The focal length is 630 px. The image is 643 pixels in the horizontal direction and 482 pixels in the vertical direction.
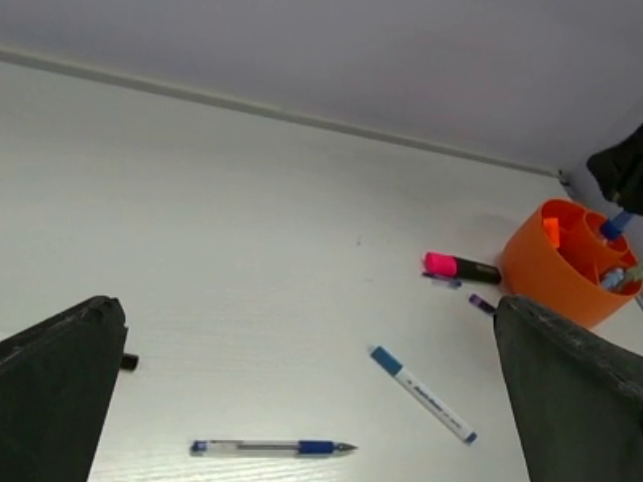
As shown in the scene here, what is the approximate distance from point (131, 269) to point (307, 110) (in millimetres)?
387

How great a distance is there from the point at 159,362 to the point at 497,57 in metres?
0.612

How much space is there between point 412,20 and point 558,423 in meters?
0.726

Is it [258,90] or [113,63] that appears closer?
[113,63]

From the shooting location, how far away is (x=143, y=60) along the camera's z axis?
72.3 centimetres

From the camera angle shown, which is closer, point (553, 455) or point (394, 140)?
point (553, 455)

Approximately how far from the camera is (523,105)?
926 mm

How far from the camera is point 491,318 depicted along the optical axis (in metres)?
0.705

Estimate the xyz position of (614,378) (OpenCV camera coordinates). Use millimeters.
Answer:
(43, 20, 91)

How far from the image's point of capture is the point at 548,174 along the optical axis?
1.041 metres

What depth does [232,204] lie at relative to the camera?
641 mm

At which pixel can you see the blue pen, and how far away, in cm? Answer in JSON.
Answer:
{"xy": [275, 447], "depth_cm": 48.5}

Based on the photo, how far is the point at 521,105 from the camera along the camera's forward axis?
3.036 ft

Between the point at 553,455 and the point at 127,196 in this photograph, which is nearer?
the point at 553,455

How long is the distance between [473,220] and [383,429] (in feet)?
1.217

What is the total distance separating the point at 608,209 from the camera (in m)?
1.011

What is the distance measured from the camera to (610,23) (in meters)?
0.841

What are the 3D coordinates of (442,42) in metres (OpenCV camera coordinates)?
(0.156, -0.255, 0.803)
